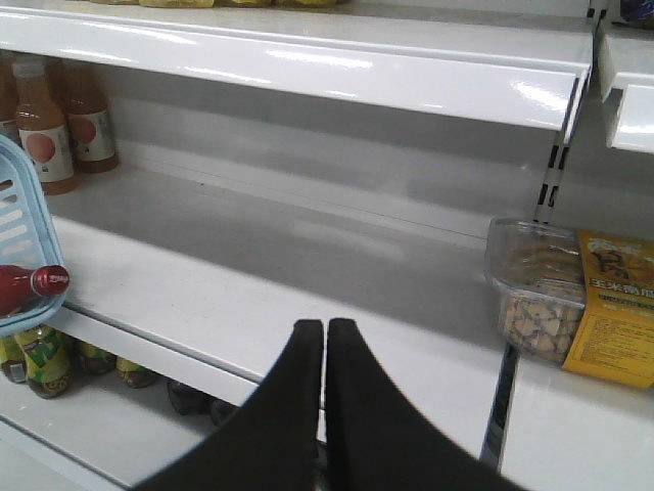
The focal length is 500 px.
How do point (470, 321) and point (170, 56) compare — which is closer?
point (170, 56)

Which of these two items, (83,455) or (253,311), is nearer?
(253,311)

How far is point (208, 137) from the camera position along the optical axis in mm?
828

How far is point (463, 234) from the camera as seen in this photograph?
68.3 centimetres

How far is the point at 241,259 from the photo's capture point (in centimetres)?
65.2

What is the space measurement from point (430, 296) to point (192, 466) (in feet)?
1.791

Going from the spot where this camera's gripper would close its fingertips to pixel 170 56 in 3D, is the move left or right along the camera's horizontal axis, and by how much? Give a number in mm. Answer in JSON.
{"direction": "left", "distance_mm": 109}

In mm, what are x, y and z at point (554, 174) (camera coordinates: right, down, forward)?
(270, -68, 602)

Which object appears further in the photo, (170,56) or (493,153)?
(493,153)

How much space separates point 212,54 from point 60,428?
2.290ft

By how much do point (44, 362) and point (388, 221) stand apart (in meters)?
0.563

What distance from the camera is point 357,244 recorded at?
0.689 metres

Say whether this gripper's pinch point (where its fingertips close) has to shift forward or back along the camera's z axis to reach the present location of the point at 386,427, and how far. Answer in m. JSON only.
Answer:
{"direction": "back", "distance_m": 0.046}

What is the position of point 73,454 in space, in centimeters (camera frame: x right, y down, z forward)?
(-37.1, 32.7, 74.9)

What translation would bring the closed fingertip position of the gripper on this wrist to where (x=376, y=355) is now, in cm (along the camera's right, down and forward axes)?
(4.9, 9.2, 37.8)

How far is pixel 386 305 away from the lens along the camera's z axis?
22.49 inches

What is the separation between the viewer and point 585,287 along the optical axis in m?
0.451

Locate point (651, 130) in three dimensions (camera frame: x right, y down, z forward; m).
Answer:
(0.142, -0.044, 0.223)

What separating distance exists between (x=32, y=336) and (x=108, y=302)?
26.3 centimetres

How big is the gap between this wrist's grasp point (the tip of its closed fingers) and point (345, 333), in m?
0.016

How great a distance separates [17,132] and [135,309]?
468 mm

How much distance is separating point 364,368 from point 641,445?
428mm

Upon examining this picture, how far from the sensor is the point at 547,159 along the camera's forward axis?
0.599m

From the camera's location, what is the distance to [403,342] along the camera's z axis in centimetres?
51.6

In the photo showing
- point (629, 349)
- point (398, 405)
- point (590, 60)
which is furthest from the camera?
point (629, 349)

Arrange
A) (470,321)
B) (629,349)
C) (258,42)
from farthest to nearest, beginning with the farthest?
(470,321), (629,349), (258,42)

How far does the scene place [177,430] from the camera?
0.771m
